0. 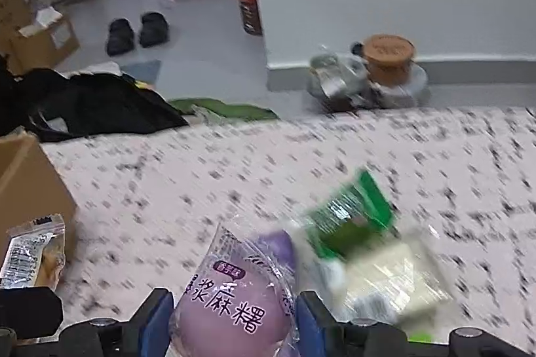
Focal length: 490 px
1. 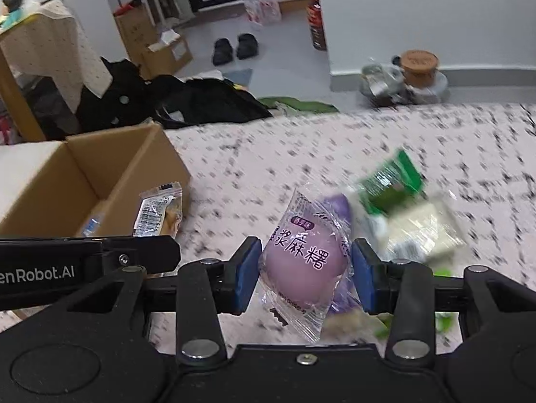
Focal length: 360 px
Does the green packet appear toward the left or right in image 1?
Right

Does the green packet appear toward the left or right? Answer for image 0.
Right

